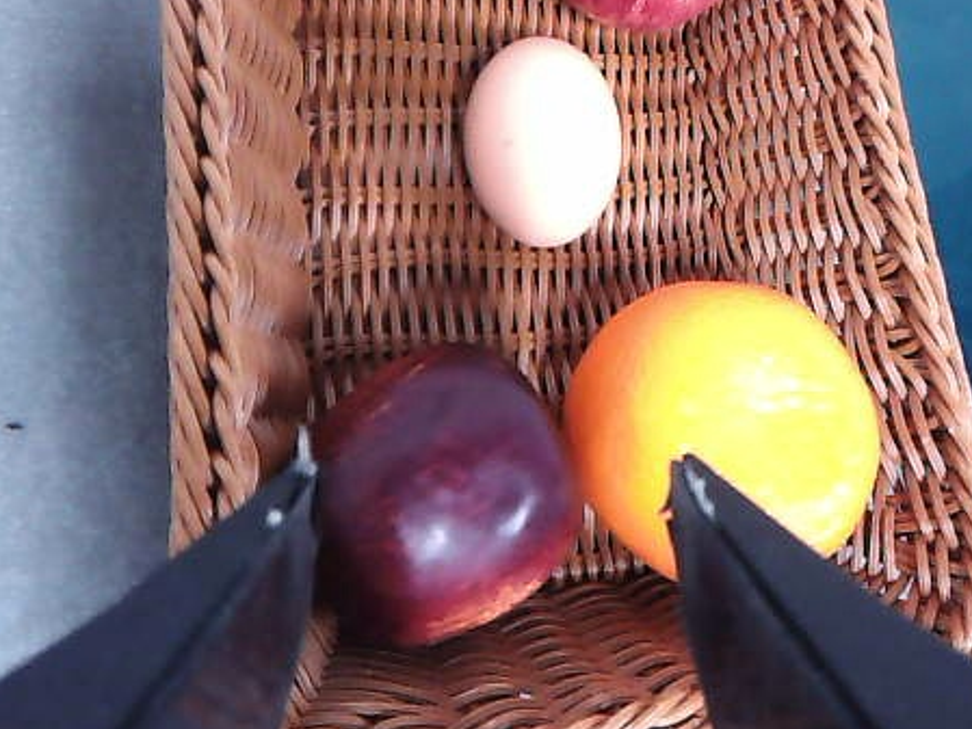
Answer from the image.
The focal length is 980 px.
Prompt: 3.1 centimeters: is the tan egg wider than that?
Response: Yes.

